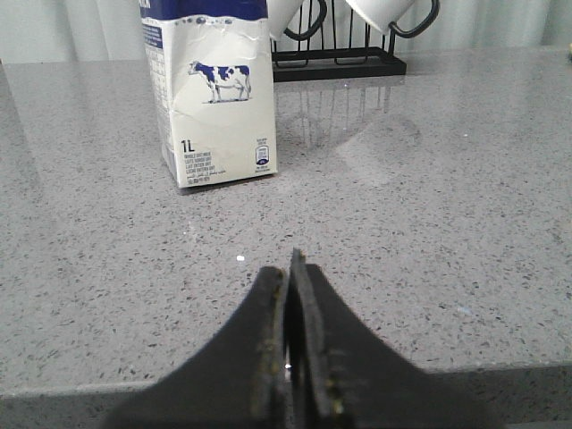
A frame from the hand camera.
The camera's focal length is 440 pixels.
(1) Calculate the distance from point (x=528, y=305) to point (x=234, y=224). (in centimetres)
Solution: ~16.3 cm
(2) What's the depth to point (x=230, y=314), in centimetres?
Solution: Approximately 20.3 cm.
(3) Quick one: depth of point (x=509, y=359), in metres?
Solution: About 0.178 m.
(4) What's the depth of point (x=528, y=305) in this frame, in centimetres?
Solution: Maybe 20.4 cm.
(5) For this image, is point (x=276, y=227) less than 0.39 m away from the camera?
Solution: Yep
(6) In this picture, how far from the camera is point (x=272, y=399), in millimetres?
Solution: Roughly 62 mm from the viewpoint.
